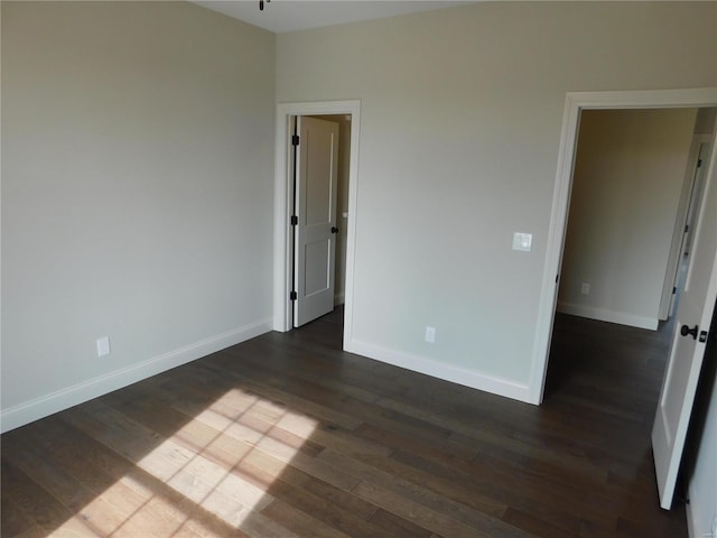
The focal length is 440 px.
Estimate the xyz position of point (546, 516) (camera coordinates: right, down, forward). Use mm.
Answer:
(885, 1166, 2076)

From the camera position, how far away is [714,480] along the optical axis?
69.8 inches

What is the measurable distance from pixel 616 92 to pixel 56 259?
3.44 metres

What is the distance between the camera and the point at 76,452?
7.86 feet

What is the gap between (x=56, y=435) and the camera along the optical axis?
2.53 metres

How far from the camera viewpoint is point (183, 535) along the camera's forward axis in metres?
1.89

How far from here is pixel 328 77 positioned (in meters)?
3.58

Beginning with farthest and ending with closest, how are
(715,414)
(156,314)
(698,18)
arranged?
(156,314)
(698,18)
(715,414)

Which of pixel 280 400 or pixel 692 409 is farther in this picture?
pixel 280 400

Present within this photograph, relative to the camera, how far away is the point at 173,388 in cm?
314

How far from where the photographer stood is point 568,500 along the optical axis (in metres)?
2.19

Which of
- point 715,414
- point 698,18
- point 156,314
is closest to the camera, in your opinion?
point 715,414

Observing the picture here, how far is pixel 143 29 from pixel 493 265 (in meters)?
2.81

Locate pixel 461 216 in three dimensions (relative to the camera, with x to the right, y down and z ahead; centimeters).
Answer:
(74, -38, 319)

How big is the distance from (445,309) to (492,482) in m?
1.35

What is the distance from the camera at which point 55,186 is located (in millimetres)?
2541

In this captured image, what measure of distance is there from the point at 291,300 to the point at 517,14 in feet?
9.91

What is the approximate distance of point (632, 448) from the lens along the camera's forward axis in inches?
104

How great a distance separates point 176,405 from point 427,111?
2681 mm

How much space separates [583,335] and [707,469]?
9.12 feet

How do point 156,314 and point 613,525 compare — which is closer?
point 613,525

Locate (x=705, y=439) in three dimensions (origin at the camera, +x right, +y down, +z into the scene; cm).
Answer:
(161, 79, 204)

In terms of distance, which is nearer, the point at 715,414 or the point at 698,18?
the point at 715,414
